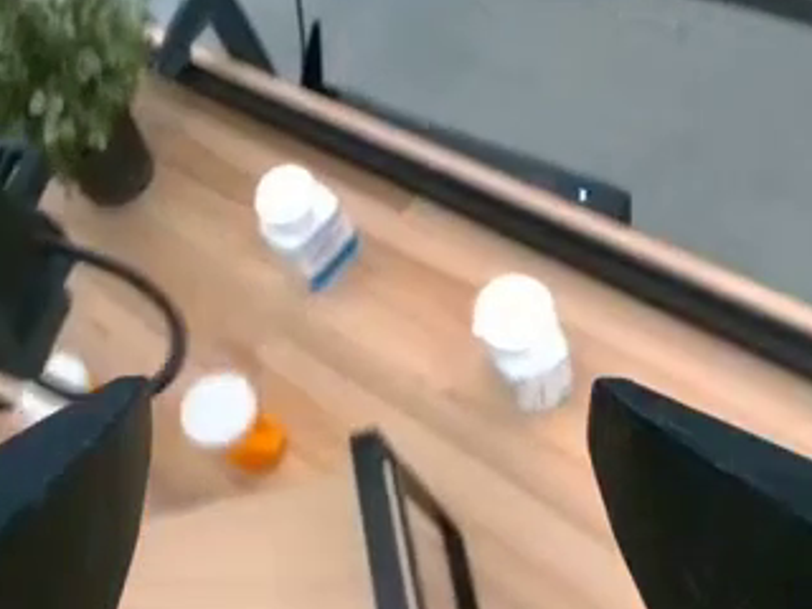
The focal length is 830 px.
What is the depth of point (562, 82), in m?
1.630
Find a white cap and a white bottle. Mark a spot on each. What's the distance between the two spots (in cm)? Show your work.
White cap: at (219, 399), depth ~ 47.1 cm
White bottle: at (310, 234), depth ~ 51.8 cm
Gap across the image ~ 10.9 cm
Depth gap = 51.8 - 47.1 = 4.7 cm
Straight-line distance = sqrt(gap across the image**2 + depth gap**2) = sqrt(10.9**2 + 4.7**2) = 11.9 cm
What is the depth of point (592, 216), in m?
0.516
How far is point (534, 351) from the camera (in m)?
0.419
